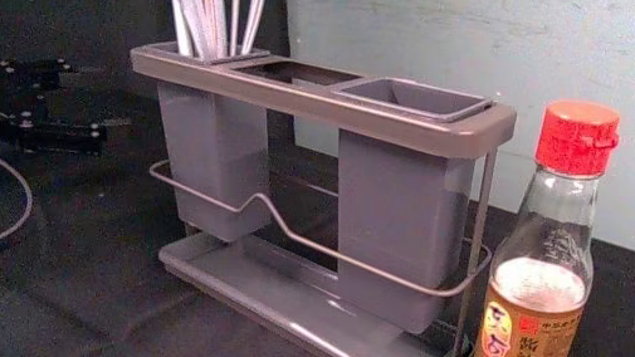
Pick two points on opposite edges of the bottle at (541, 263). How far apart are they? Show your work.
Real size ≈ 4.4 cm
Edge pixels: (496, 252), (591, 276)
Apparent size = √((591 − 496)² + (276 − 252)²) = 98 px
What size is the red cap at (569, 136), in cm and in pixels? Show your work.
Real size ≈ 2.8 cm
Edge pixels: (542, 130), (615, 146)
Apparent size = √((615 − 542)² + (146 − 130)²) = 75 px
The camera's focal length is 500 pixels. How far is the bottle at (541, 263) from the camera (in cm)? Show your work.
Depth = focal length × real size ÷ apparent size = 500 × 4.4 ÷ 98 = 22.4 cm
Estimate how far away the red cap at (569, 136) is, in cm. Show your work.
Depth = focal length × real size ÷ apparent size = 500 × 2.8 ÷ 75 = 18.7 cm
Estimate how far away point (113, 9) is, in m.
0.768
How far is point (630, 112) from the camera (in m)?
0.669
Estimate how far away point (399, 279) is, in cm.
24.6
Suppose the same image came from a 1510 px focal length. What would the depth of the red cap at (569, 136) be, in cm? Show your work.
Depth = focal length × real size ÷ apparent size = 1510 × 2.8 ÷ 75 = 56.4 cm
